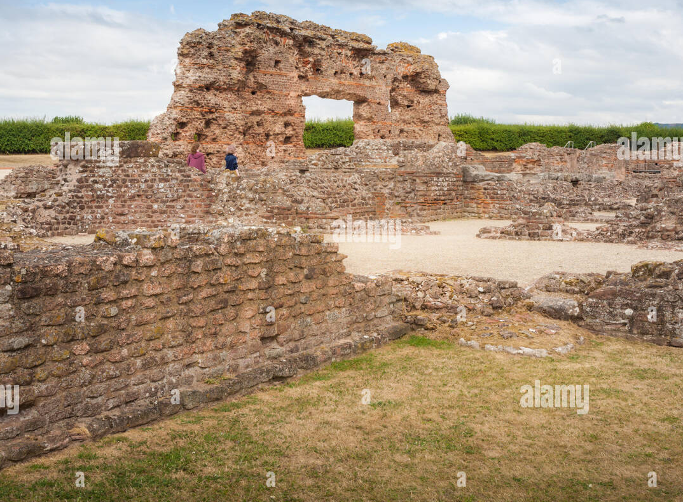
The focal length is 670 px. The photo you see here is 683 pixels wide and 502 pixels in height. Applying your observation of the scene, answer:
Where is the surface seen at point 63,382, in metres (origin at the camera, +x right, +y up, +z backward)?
(-1.81, -0.86, -4.42)

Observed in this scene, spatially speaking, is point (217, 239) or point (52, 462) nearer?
point (52, 462)

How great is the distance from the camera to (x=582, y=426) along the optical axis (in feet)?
16.0

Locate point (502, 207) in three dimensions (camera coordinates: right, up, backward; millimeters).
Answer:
(4588, 1240, -18876)

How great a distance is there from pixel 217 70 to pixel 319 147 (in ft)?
45.4

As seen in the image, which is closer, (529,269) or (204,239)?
(204,239)

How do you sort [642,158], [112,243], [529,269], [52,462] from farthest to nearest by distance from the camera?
1. [642,158]
2. [529,269]
3. [112,243]
4. [52,462]

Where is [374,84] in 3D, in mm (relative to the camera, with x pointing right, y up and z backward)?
(1388, 7034, -28257)

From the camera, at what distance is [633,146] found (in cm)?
3685

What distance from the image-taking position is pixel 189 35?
23.0 metres

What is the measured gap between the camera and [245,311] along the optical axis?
569 cm

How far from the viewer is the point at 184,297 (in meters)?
5.17

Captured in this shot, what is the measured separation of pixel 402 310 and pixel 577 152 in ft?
78.4

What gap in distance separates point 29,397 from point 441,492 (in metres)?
2.60

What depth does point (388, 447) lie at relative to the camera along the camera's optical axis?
178 inches

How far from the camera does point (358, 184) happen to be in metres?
16.8

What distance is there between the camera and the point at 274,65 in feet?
81.5

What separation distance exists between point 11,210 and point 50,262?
1152 centimetres

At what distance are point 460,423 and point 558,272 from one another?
4.85 metres

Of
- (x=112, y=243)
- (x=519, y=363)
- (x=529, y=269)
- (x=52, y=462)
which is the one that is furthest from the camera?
(x=529, y=269)

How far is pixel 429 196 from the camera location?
59.6 feet

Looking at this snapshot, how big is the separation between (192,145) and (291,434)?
63.2 ft

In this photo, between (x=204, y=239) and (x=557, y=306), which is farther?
(x=557, y=306)
